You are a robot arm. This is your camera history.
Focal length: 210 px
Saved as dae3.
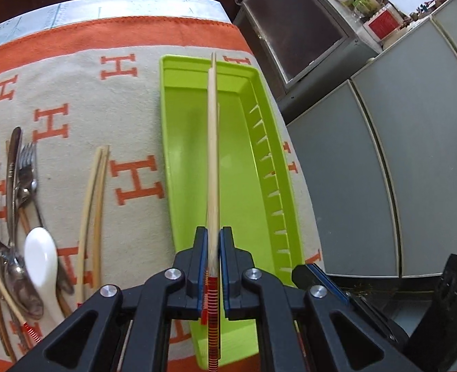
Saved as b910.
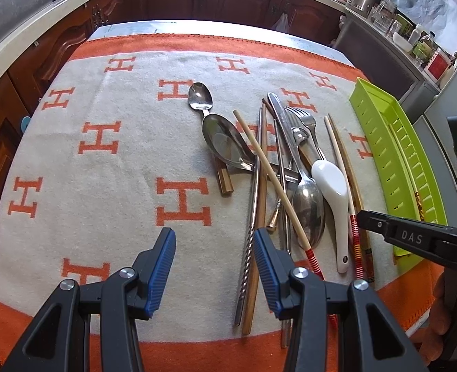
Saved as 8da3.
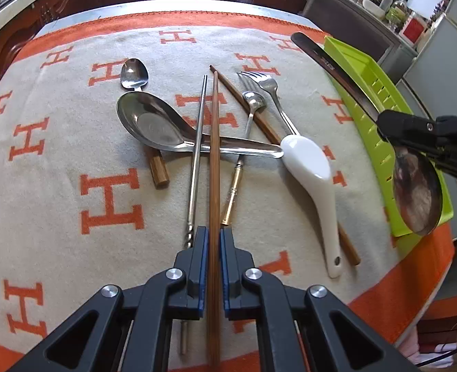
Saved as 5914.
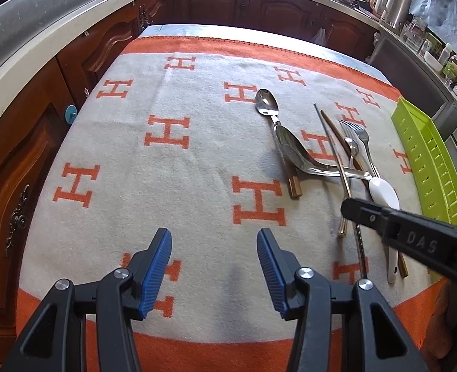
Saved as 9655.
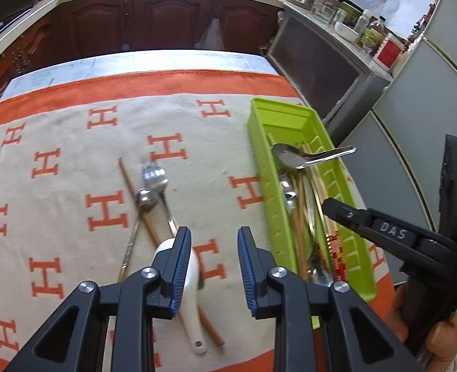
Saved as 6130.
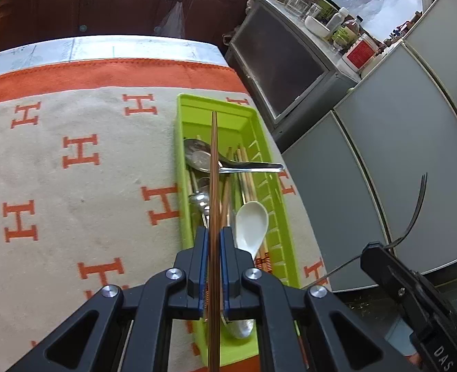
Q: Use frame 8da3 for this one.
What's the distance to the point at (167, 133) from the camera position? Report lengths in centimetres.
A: Around 14.4cm
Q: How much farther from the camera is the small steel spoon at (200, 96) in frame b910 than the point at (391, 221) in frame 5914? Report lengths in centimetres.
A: 12.4cm
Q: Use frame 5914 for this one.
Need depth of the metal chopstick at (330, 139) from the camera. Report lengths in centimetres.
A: Around 23.4cm
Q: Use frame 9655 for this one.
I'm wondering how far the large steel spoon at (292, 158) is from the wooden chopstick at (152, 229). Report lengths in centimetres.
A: Around 19.9cm
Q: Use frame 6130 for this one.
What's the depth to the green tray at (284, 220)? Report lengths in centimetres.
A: Around 22.9cm
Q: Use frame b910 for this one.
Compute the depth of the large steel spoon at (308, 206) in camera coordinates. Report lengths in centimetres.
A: Around 18.5cm
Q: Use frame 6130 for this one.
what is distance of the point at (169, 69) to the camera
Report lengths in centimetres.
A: Around 31.4cm
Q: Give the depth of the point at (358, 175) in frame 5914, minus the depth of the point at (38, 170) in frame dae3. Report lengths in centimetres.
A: 6.0cm
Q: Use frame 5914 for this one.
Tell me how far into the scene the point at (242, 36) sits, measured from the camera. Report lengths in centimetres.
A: Around 36.7cm
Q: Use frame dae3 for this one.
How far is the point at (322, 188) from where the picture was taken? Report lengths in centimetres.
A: Around 61.4cm
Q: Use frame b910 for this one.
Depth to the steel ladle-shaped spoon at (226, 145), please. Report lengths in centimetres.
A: Around 19.2cm
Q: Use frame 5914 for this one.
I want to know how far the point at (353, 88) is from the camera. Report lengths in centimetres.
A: Around 31.9cm
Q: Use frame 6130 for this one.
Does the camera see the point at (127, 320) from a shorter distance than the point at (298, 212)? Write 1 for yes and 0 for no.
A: 1
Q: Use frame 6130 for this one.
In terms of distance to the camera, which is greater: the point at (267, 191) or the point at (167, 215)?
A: The point at (267, 191)
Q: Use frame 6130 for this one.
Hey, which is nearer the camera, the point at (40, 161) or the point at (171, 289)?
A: The point at (171, 289)
